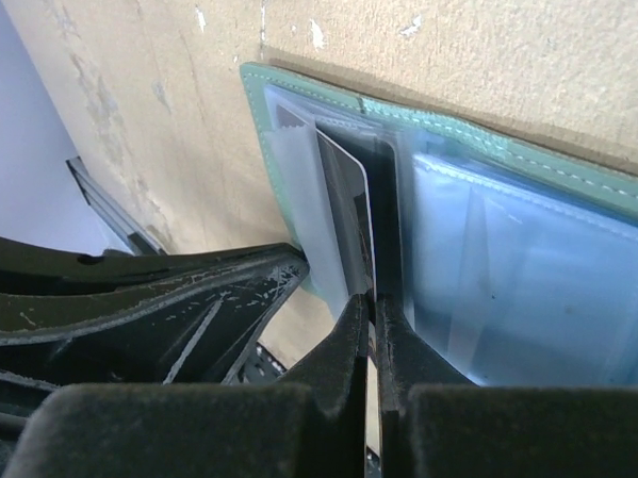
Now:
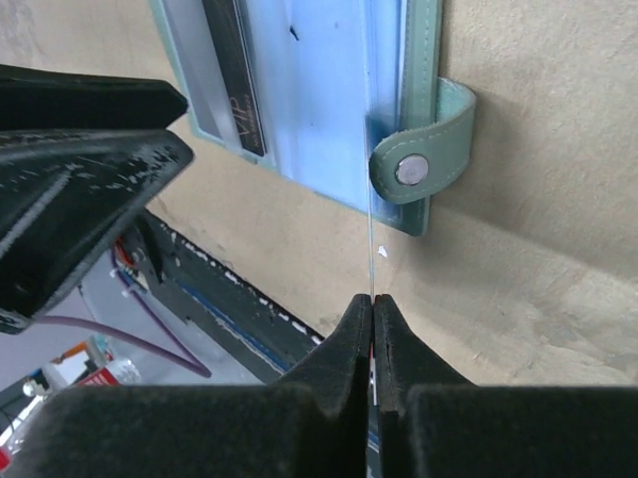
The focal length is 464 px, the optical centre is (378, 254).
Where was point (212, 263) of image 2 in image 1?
hidden
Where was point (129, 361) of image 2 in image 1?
hidden
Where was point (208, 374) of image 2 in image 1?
hidden
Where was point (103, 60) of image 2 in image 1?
[193, 182]
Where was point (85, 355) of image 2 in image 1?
hidden
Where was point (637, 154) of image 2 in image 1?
out of view
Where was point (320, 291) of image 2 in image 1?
hidden
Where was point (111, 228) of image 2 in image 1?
moved
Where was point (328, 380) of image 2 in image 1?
on the gripper
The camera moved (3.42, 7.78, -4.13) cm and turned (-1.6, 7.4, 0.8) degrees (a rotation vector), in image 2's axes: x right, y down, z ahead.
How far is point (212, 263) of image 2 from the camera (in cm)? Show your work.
Same point in image 1: hidden, so can't triangulate
Estimated depth ~ 34.8 cm
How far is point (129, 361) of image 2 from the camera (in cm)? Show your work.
Same point in image 1: hidden, so can't triangulate
Estimated depth ~ 82.2 cm
